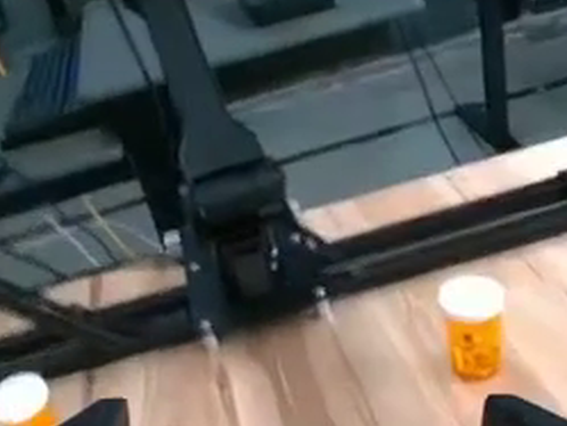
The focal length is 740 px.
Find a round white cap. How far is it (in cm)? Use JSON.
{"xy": [472, 295], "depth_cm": 53.6}
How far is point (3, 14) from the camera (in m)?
3.321
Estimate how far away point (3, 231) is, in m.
0.968
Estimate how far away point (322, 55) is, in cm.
93.6
